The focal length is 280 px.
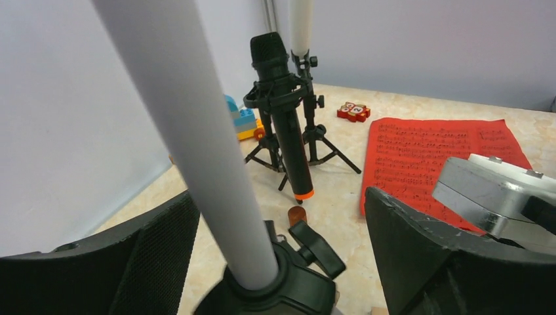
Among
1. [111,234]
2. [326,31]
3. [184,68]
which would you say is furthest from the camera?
[326,31]

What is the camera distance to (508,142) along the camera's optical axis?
0.540m

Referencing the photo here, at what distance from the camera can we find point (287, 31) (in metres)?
0.890

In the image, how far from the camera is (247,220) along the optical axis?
9.5cm

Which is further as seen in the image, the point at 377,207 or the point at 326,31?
the point at 326,31

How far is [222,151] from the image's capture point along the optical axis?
0.079 meters

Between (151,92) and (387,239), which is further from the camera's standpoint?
(387,239)

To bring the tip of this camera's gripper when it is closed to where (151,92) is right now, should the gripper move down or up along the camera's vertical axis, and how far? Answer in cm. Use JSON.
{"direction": "up", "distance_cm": 3.4}

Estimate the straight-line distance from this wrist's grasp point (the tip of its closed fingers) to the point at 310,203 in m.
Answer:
0.365

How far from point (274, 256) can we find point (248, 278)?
0.013 meters

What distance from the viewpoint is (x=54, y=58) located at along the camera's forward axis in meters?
0.454

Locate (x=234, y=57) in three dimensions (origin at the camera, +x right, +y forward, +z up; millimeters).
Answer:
(-136, 797, 282)

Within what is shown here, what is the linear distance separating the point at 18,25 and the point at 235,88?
0.489 metres

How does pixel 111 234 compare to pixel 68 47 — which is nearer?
pixel 111 234

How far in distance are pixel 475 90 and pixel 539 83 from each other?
121 millimetres

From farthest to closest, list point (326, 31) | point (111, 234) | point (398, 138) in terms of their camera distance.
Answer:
point (326, 31)
point (398, 138)
point (111, 234)

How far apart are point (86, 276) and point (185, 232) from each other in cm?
6.3

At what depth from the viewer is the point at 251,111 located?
65.1 cm

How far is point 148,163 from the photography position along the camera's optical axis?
639mm

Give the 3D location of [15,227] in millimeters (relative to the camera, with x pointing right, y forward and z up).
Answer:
(-438, 460, -114)

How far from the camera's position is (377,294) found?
36.9 centimetres

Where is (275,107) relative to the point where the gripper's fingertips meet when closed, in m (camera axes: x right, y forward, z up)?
(-0.009, 0.216, 0.084)

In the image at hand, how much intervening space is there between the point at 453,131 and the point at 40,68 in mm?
760

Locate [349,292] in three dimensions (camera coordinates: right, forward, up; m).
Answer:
(0.089, 0.378, -0.181)

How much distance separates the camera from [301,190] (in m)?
0.435

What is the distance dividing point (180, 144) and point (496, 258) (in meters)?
0.078

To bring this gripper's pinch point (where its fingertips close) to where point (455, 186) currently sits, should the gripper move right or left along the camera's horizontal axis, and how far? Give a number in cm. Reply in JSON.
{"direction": "right", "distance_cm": 8.4}
